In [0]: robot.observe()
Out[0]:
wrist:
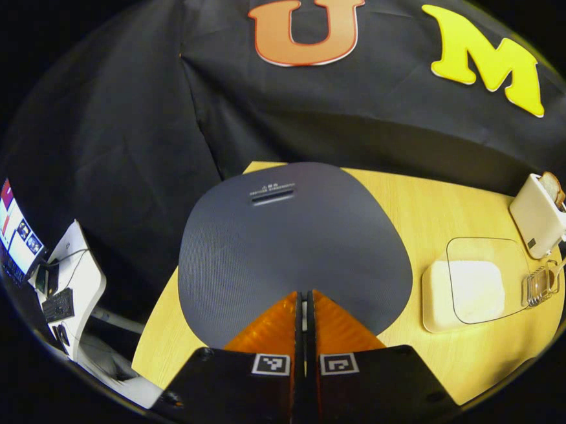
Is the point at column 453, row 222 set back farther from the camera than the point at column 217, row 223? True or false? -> True
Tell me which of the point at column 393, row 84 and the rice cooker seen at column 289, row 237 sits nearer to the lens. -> rice cooker seen at column 289, row 237
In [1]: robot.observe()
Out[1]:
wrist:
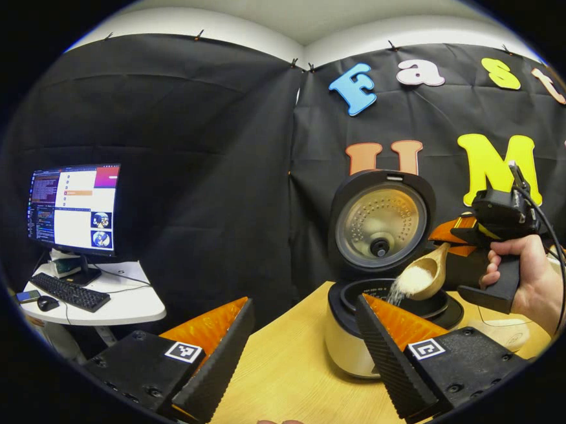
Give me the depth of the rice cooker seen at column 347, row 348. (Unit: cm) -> 22.0
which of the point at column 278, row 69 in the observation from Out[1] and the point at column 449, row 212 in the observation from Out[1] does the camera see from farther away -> point at column 278, row 69 in the observation from Out[1]
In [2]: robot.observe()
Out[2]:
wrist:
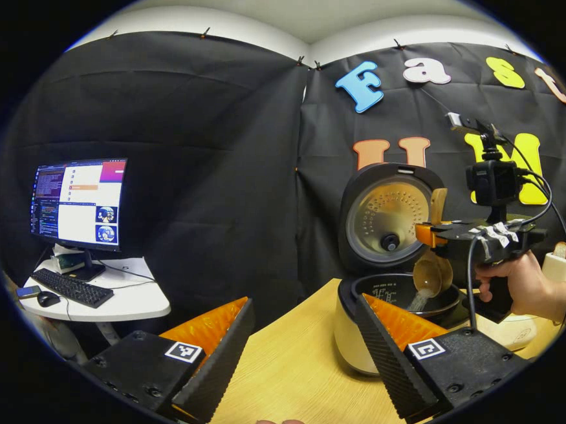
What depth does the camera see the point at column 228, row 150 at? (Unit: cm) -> 78.7
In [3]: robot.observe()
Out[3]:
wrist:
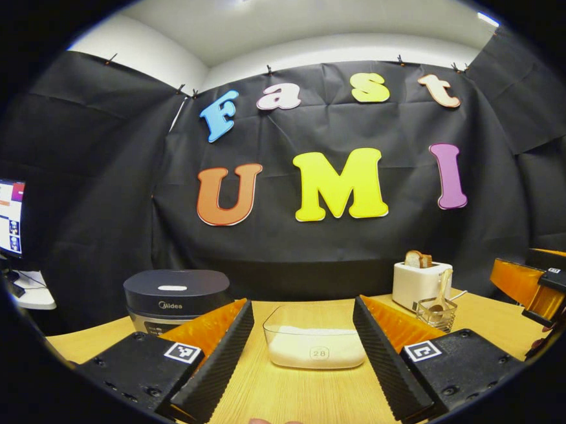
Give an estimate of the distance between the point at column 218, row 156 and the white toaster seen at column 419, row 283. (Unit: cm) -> 96.3
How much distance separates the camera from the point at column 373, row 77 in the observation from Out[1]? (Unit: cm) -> 71.3
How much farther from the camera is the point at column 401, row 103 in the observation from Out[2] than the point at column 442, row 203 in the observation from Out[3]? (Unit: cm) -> 9.0
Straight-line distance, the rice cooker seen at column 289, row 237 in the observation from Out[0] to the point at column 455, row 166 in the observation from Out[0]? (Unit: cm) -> 51.4
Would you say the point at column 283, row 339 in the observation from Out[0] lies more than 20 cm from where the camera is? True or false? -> False
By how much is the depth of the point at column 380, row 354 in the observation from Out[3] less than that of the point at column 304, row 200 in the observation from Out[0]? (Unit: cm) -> 14.7
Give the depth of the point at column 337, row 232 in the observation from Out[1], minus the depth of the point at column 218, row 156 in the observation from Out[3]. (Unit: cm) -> -54.5
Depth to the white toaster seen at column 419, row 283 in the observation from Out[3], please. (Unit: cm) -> 40.4
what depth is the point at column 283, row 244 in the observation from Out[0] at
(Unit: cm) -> 18.0
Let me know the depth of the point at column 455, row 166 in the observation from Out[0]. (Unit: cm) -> 38.4
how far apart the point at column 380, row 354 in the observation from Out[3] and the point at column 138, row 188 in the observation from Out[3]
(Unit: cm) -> 110.8
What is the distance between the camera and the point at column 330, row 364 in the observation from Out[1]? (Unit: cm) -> 27.0
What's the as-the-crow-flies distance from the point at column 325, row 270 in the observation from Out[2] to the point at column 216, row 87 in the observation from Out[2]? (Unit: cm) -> 101.5
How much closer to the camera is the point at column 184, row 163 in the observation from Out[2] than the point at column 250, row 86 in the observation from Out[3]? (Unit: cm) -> 25.2
